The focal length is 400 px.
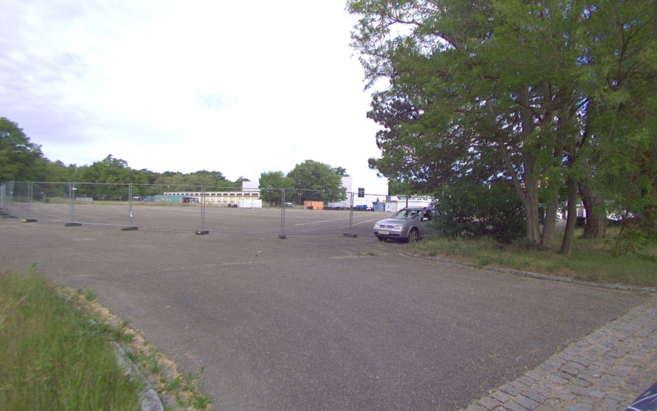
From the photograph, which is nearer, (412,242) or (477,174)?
(412,242)

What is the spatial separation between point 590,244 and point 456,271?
9217mm

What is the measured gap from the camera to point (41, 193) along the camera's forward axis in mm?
19710

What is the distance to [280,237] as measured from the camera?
15997mm

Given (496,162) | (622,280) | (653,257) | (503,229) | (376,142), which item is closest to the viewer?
(622,280)

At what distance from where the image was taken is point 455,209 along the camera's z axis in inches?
566

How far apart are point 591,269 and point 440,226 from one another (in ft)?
17.4

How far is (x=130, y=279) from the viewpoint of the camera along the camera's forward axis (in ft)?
23.8

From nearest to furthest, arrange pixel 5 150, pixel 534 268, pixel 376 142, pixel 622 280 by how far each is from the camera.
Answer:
pixel 622 280 → pixel 534 268 → pixel 376 142 → pixel 5 150

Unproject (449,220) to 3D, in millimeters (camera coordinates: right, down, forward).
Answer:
(4320, 525, 14271)

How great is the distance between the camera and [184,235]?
609 inches

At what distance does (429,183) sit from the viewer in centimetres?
1987

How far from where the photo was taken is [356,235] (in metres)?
18.2

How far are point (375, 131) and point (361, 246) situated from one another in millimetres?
8744

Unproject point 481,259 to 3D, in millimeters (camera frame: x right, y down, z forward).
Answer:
(4053, 1385, 10625)

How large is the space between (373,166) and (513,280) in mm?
12977

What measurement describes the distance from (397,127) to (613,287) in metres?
6.69

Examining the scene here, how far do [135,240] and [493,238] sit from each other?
11997 mm

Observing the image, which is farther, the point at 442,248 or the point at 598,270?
the point at 442,248

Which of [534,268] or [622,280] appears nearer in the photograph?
[622,280]

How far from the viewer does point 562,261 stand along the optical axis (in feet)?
31.4

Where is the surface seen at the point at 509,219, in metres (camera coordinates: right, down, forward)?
(6.03, 0.45, 13.35)

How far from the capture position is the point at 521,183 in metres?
13.9
